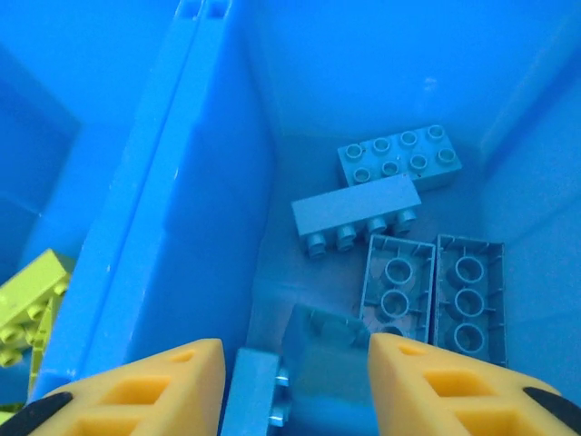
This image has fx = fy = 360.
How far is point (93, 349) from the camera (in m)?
0.09
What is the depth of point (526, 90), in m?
0.16
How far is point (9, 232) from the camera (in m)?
0.21
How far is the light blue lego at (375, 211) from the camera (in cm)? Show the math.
Real span ≈ 6.3 cm
Edges: (298, 231), (419, 200)
Apparent span = √((419 − 298)² + (231 − 200)²) = 125 px
Depth = focal length × real span ÷ apparent span = 360 × 6.3 ÷ 125 = 18.1 cm
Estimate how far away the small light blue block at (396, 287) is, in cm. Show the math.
Real span ≈ 3.1 cm
Edges: (364, 283), (431, 293)
Apparent span = √((431 − 364)² + (293 − 283)²) = 68 px
Depth = focal length × real span ÷ apparent span = 360 × 3.1 ÷ 68 = 16.4 cm
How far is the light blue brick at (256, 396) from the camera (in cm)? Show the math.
Real span ≈ 2.6 cm
Edges: (230, 391), (289, 403)
Apparent span = √((289 − 230)² + (403 − 391)²) = 60 px
Depth = focal length × real span ÷ apparent span = 360 × 2.6 ÷ 60 = 15.6 cm
